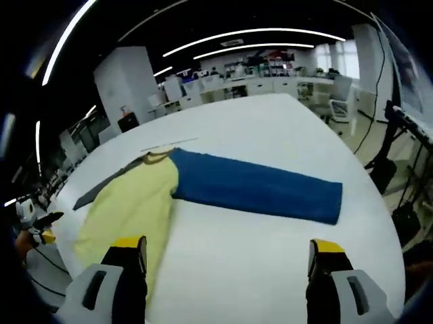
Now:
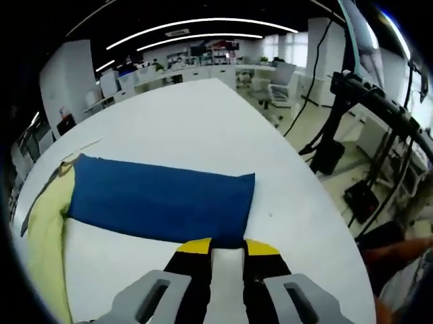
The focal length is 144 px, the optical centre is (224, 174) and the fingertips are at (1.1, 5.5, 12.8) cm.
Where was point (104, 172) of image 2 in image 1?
[206, 164]
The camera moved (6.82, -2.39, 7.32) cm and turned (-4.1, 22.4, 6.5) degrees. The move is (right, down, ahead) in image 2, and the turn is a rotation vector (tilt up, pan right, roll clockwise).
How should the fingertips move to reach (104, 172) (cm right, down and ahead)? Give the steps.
Match in image 1: (206, 164)
Lens distortion: too large to triangulate
Depth by eye ~ 20.2 cm
Right of the camera ~ -22.7 cm
Down from the camera ~ -0.3 cm
From the fingertips = (right, down, depth) - fingertips = (-22.7, -0.3, 20.2) - (1.1, 5.5, 12.8) = (-23.8, -5.8, 7.4) cm
Between the fingers? no
